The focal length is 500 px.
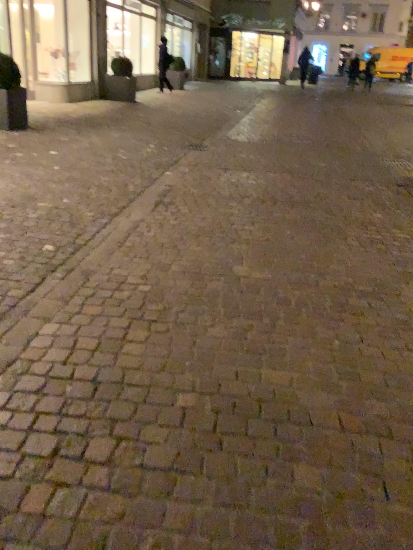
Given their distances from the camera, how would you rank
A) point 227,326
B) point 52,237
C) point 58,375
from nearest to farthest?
point 58,375
point 227,326
point 52,237

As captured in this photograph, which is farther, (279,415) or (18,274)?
(18,274)

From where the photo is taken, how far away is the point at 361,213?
15.6 feet

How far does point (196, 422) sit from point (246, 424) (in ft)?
0.61

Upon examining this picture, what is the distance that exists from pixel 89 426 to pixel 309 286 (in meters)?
1.73

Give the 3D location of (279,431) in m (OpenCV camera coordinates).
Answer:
(0.27, 0.58, 1.85)

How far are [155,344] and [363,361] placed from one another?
3.25 feet

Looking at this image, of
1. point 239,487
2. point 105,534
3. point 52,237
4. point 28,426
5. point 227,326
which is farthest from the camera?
point 52,237

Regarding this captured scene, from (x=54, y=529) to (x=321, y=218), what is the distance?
360cm

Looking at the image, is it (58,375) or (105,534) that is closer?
(105,534)

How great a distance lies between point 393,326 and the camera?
8.88ft

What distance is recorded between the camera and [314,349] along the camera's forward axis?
2410 millimetres

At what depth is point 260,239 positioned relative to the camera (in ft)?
12.5

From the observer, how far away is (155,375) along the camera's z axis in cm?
215

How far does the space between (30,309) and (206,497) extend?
4.99 feet

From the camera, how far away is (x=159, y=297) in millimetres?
2840

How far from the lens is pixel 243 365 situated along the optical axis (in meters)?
2.24

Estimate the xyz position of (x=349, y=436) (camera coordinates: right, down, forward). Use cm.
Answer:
(53, 60, 186)

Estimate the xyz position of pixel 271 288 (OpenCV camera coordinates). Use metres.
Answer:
(0.40, 0.08, 3.03)

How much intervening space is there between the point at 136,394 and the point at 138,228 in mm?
2140

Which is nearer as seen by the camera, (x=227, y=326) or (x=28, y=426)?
(x=28, y=426)

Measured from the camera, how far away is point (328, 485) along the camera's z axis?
1636 millimetres

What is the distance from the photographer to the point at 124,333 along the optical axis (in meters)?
2.46
